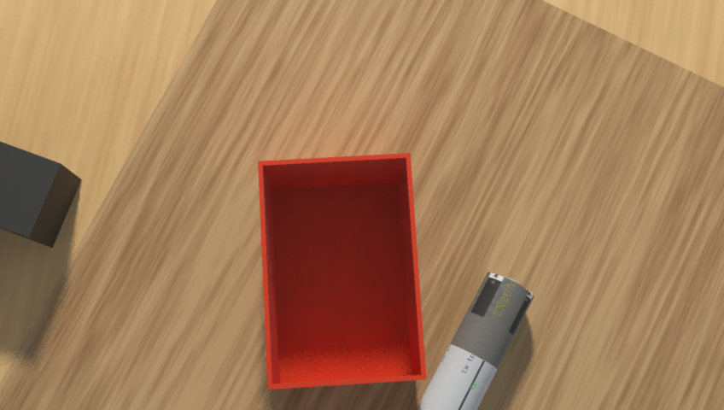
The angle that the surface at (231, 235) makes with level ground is 0 deg.
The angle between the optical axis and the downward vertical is 10 deg.
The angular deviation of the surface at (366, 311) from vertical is 90 deg.
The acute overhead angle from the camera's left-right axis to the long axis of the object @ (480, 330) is 62 deg.
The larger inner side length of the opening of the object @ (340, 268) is 0.069m.
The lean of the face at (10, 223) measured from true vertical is 90 deg.
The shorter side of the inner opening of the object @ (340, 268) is 0.046m.
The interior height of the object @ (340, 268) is 0.040m.
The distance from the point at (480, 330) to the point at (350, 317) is 0.047m.
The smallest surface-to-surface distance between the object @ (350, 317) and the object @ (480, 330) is 0.004m.
